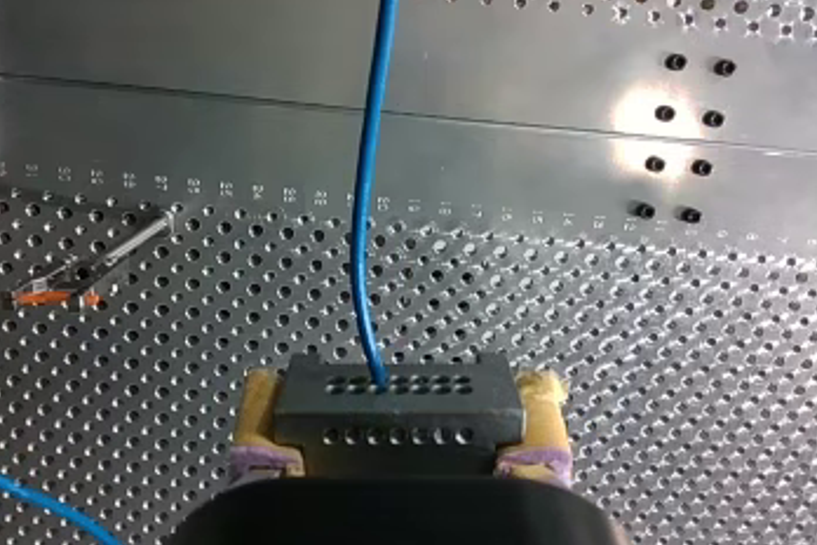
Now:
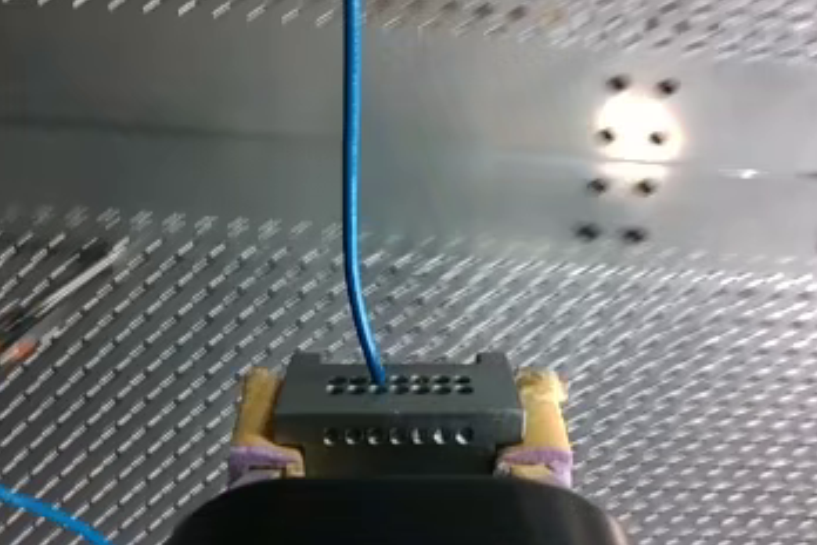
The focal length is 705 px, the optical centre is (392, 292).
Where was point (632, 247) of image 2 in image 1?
[686, 228]
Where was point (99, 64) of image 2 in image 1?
[160, 28]
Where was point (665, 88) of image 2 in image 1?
[723, 69]
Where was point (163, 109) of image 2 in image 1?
[221, 74]
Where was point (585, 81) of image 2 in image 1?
[640, 58]
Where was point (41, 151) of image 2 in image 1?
[98, 113]
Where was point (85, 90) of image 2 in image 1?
[145, 53]
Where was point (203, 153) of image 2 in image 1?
[258, 120]
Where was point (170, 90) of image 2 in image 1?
[228, 55]
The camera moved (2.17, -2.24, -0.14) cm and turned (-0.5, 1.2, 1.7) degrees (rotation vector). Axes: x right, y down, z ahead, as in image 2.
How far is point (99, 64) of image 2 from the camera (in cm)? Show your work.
Match in image 1: (160, 28)
Lens distortion: small
Without the rotation = (160, 28) rotated by (0.5, -1.2, -1.7) degrees = (135, 26)
Shift in y = 26 - 64 = -38 px
Pixels from centre = 26 - 292 = -266 px
Depth = (focal length · move down - pixels from centre · move ahead) / shift = (705 · (-2.24) - (-266) · (-0.14)) / (-38) = (-1579.2 - 37.24) / (-38) = -1616.44 / (-38) = 42.5 cm
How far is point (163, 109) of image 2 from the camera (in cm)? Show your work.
Match in image 1: (221, 74)
Lens distortion: small
Without the rotation = (221, 74) rotated by (0.5, -1.2, -1.7) degrees = (198, 71)
Shift in y = 71 - 109 = -38 px
Pixels from centre = 71 - 292 = -221 px
Depth = (focal length · move down - pixels from centre · move ahead) / shift = (705 · (-2.24) - (-221) · (-0.14)) / (-38) = (-1579.2 - 30.94) / (-38) = -1610.14 / (-38) = 42.4 cm
